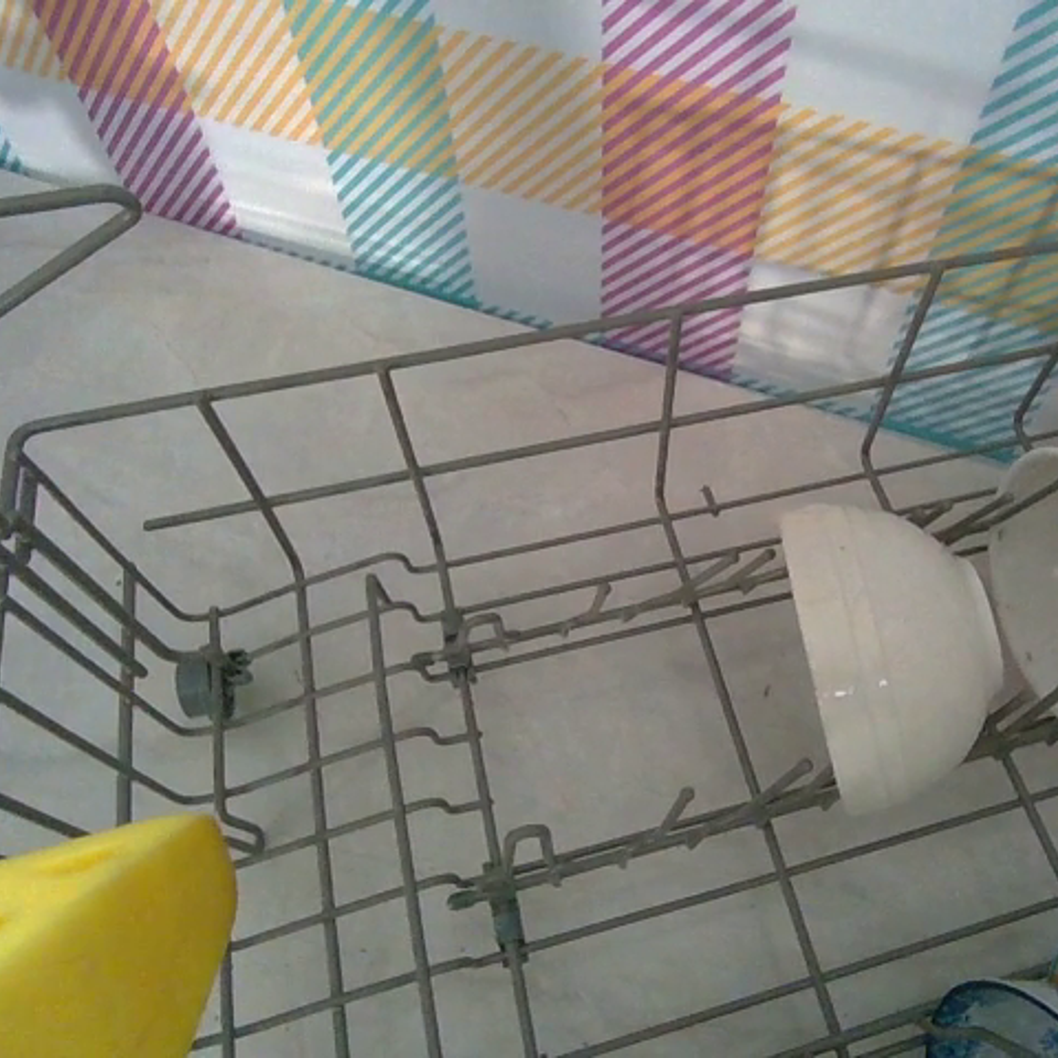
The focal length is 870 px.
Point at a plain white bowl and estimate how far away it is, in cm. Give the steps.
Position in the image: (891, 651)
Edge pixels: (871, 513), (933, 781)
Size in pixels = √((933 - 871)² + (781 - 513)²) = 275 px
True size ≈ 9.3 cm
Depth = focal length · true size / size in pixels = 870 · 9.3 / 275 = 29.4 cm
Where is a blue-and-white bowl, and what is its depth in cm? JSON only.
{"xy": [1034, 1026], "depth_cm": 27.0}
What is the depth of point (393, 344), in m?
0.53
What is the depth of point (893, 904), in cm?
37.1
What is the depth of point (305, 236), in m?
0.57
